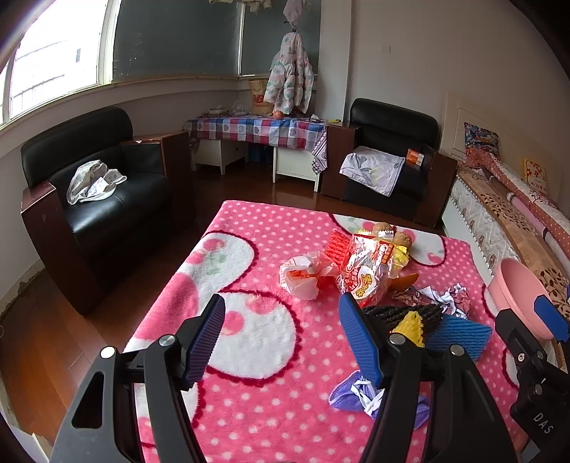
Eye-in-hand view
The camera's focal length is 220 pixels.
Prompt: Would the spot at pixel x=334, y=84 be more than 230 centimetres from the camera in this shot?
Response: no

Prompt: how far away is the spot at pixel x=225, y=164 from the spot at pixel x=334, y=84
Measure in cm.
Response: 128.1 centimetres

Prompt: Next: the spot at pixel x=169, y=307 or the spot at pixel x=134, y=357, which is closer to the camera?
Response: The nearer one is the spot at pixel x=134, y=357.

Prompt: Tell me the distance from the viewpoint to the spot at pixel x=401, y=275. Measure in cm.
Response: Looks like 30.1 centimetres.

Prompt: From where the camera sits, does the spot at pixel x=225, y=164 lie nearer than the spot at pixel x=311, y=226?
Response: no

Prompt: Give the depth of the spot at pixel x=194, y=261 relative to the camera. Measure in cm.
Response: Around 29.3 centimetres.

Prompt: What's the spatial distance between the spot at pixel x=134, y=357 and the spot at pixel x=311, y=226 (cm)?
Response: Close to 34.4 centimetres.

